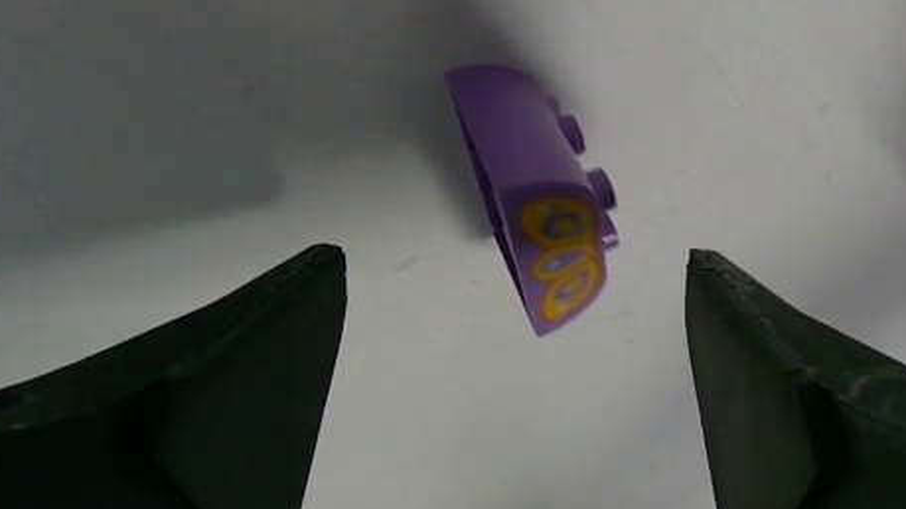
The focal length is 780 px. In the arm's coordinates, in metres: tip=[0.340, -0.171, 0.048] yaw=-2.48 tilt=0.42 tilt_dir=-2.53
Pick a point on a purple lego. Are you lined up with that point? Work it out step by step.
Purple lego: at (547, 208)
Where the gripper would land: (505, 251)
Offset right in the image ≈ 0.009 m
Offset up in the image ≈ 0.011 m
Image right, in the arm's axes = (cos(yaw), sin(yaw)) = (cos(-2.48), sin(-2.48)) = (-0.789, -0.614)
Image up, in the arm's axes = (-sin(yaw), cos(yaw)) = (0.614, -0.789)
Move = offset right × image right + offset up × image up = 0.009 × (-0.789, -0.614) + 0.011 × (0.614, -0.789) = (0.000, -0.014) m
Goal = tip + move = (0.340, -0.171) + (0.000, -0.014) = (0.340, -0.185) m
Length of the move = √(0.000² + (-0.014)²) = 0.014 m
Lined up (within 0.02 m)? 0.014 < 0.02, so yes
